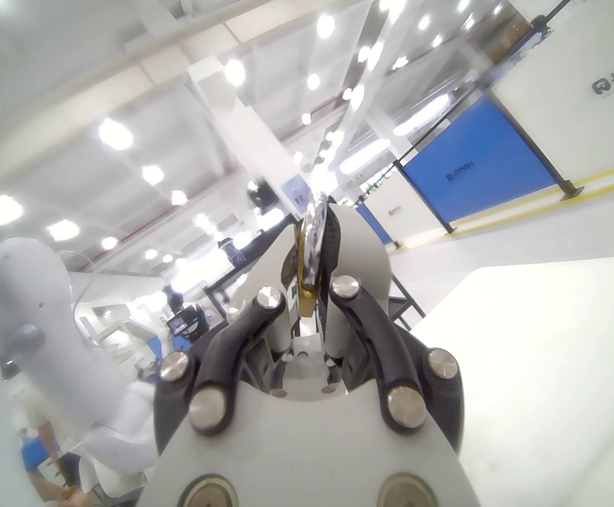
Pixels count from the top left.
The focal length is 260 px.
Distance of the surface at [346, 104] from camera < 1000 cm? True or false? true
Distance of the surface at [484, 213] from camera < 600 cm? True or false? true
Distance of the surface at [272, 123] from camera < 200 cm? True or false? false
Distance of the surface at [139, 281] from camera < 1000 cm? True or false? true
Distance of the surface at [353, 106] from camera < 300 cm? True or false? false
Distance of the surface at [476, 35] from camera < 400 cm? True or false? false
